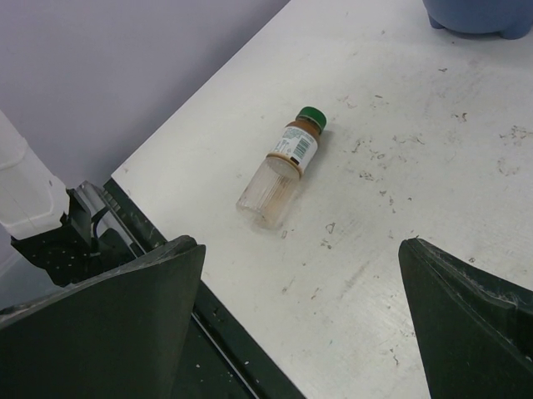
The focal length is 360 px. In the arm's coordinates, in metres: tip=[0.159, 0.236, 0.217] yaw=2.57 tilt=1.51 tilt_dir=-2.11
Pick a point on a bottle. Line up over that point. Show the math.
Bottle: pixel (264, 199)
Where the gripper would land: (406, 356)
Gap right in the image ≈ -0.147 m
Gap up in the image ≈ 0.200 m
Image right, in the arm's axes = (cos(yaw), sin(yaw)) = (cos(2.57), sin(2.57)) = (-0.841, 0.541)
Image up, in the arm's axes = (-sin(yaw), cos(yaw)) = (-0.541, -0.841)
Move = gap right * image right + gap up * image up = -0.147 * (-0.841, 0.541) + 0.200 * (-0.541, -0.841) = (0.015, -0.248) m
Target = tip + move = (0.159, 0.236) + (0.015, -0.248) = (0.174, -0.012) m
Distance to move = sqrt(0.015^2 + (-0.248)^2) = 0.248 m
Lined up already (within 0.02 m)? 0.248 >= 0.02, so no
